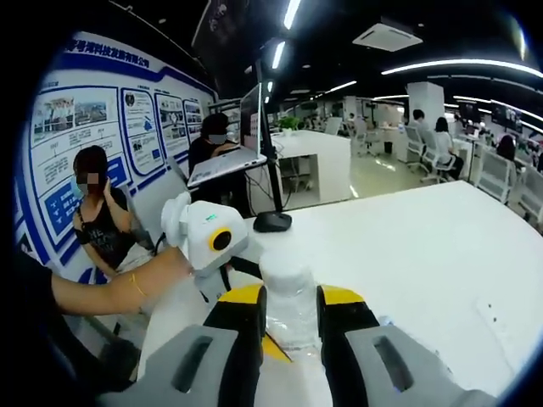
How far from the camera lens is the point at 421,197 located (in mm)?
493

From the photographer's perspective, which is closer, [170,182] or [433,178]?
[170,182]

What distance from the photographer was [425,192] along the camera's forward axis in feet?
1.710

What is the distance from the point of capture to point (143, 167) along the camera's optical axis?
1.510 meters

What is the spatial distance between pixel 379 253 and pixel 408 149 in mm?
3634

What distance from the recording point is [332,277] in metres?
0.295

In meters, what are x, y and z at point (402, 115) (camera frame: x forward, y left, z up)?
(4.140, -3.437, 2.743)

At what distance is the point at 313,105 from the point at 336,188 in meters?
3.893

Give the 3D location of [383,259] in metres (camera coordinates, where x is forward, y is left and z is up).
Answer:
(0.307, -0.184, -0.105)

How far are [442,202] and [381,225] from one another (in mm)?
302

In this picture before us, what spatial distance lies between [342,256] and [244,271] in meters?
0.207

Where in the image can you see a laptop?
(227, 161)

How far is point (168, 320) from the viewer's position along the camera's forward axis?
0.719 feet

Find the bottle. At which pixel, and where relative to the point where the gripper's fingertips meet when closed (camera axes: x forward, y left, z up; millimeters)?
(288,292), offset (-16, 11, -3)

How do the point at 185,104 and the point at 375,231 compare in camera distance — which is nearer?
the point at 375,231

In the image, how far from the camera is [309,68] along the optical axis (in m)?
3.963

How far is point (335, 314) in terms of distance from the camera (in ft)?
0.235

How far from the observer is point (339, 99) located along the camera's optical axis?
463.1 cm

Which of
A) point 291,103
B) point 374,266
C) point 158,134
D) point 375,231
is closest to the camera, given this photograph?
point 374,266
